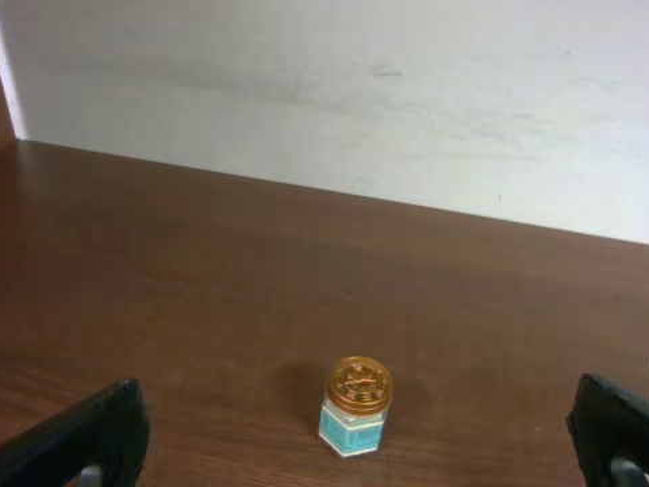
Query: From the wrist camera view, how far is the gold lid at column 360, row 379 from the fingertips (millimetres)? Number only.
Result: 178
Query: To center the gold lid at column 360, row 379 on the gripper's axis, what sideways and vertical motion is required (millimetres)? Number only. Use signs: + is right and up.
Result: (-2, -118)
